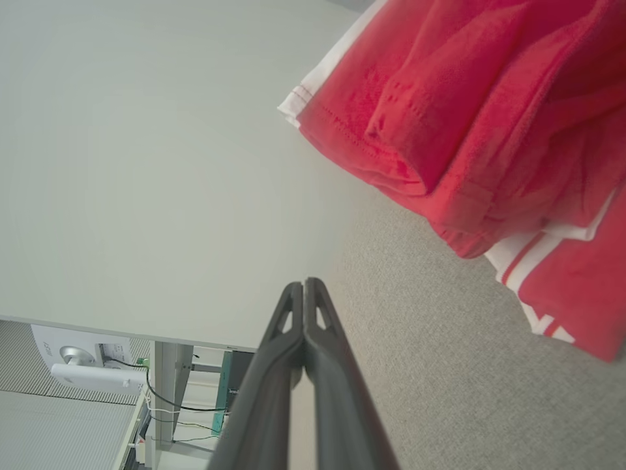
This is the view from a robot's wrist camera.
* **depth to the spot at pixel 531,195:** 12.1 centimeters
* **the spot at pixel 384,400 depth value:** 25.9 centimeters
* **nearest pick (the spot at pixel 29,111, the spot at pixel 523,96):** the spot at pixel 523,96
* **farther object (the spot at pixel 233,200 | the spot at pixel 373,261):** the spot at pixel 233,200
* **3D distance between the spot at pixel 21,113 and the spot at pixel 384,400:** 82.3 centimeters
